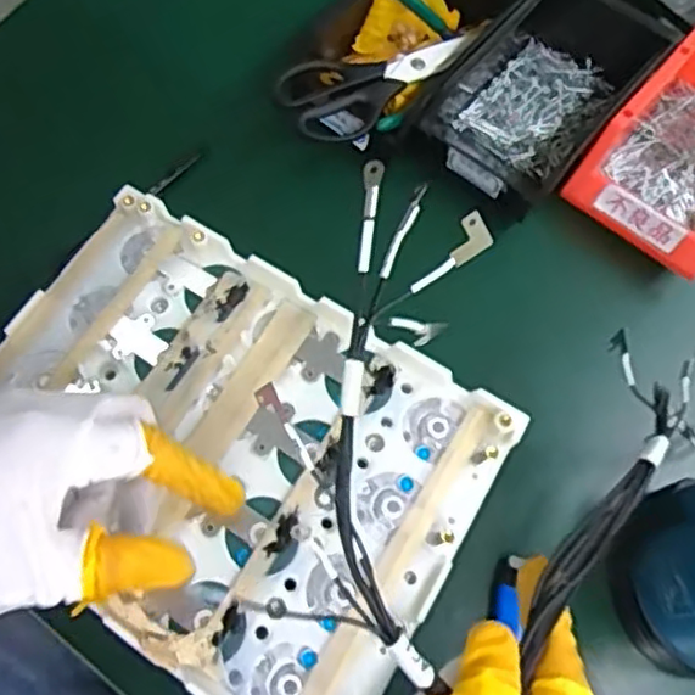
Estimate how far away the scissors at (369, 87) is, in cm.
58.1
